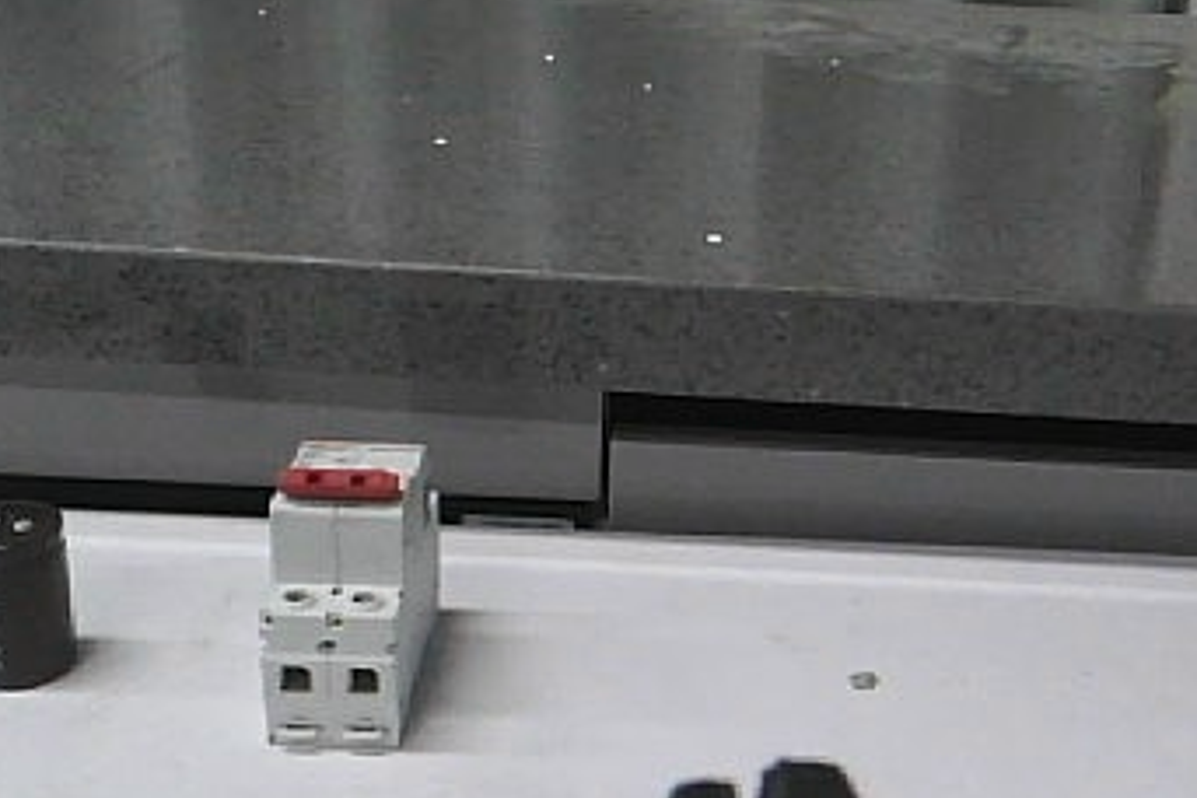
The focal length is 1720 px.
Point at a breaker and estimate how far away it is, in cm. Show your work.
Location: (348, 600)
Edges: (350, 442), (350, 747)
Apparent size = 747 - 442 = 305 px
Real size: about 8.4 cm
Depth = focal length * real size / apparent size = 1720 * 8.4 / 305 = 47.4 cm
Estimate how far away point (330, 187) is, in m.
0.620
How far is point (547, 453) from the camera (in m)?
0.587
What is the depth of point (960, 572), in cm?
58.3
